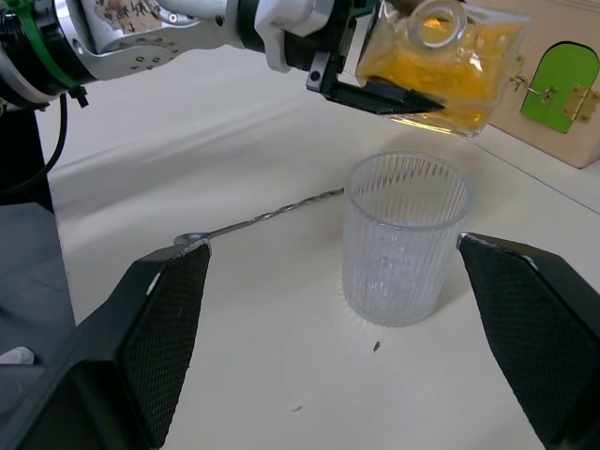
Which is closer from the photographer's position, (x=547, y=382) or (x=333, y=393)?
(x=547, y=382)

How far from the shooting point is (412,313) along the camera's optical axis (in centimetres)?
23.5

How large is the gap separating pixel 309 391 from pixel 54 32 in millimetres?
280

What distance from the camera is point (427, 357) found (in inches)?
8.96

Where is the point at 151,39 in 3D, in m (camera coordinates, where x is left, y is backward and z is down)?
(0.100, -0.245, -0.123)

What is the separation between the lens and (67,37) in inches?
9.33

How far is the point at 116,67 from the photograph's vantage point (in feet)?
0.850

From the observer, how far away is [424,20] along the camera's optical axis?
213 millimetres

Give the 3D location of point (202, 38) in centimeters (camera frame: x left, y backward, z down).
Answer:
(6.6, -24.9, -12.5)

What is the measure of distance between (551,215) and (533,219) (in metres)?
0.018

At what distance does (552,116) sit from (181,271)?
1.248 feet

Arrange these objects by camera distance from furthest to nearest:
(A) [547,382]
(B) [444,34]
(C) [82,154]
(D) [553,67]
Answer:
(C) [82,154] → (D) [553,67] → (B) [444,34] → (A) [547,382]

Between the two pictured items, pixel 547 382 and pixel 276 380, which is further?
pixel 276 380

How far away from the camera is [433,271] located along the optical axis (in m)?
0.207

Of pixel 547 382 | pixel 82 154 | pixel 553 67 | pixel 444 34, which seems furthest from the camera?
pixel 82 154

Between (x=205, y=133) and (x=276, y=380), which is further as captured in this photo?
(x=205, y=133)

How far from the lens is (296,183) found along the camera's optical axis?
1.159 ft

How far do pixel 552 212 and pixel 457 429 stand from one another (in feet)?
0.681

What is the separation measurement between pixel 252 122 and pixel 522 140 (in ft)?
0.960

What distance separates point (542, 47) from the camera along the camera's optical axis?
314mm

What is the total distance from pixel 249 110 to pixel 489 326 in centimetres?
41.4

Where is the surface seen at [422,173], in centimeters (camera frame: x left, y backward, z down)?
(-7.5, -22.4, -2.9)

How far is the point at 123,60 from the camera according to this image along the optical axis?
25.6 cm
